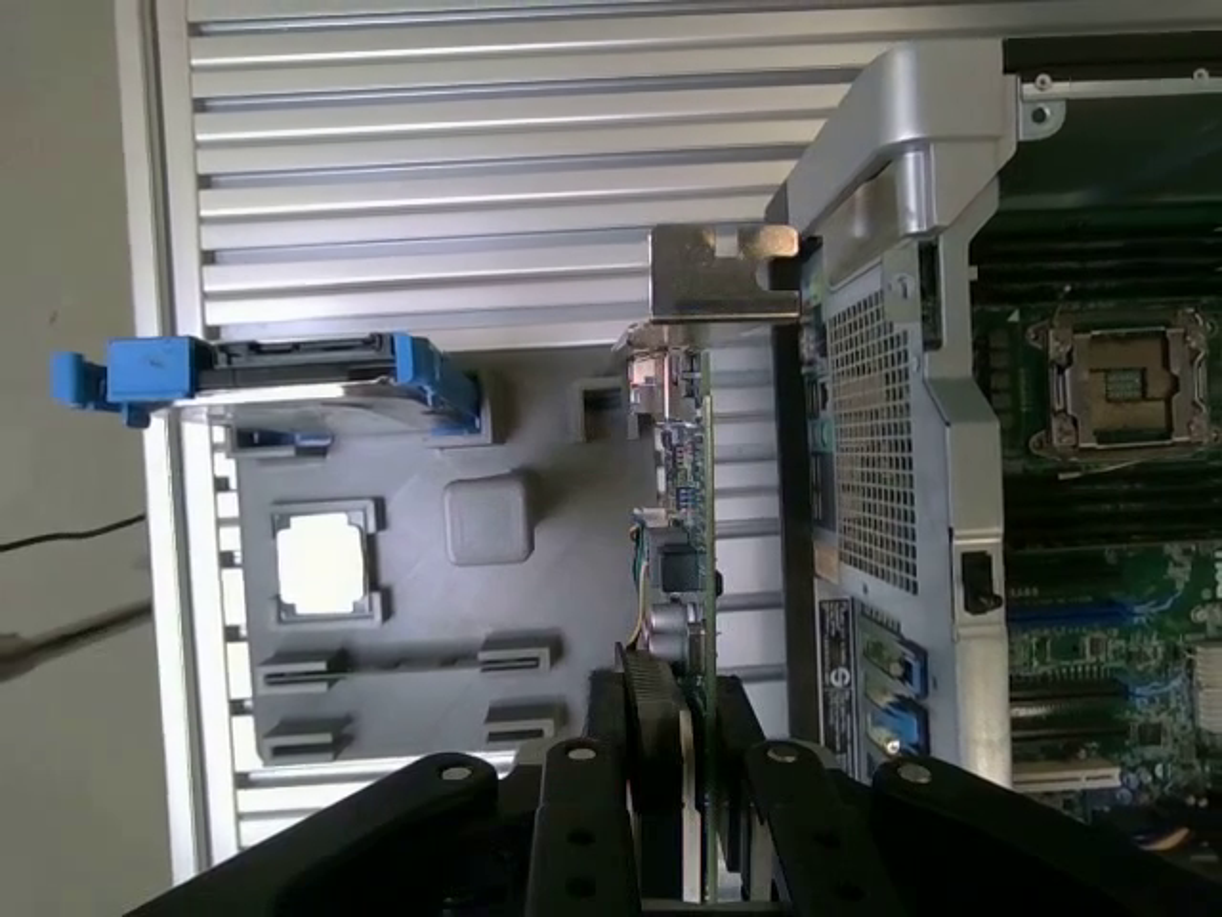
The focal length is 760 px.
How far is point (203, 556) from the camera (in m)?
0.397
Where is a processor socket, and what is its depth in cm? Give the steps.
Location: (1127, 386)
Opposite edges: (1117, 327), (1122, 459)
Size in the image = sqrt((1122 - 1117)^2 + (459 - 327)^2) = 132 px
Physical size ≈ 6.7 cm
Depth = focal length * physical size / size in the image = 760 * 6.7 / 132 = 38.6 cm
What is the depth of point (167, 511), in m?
0.396
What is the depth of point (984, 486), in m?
0.231
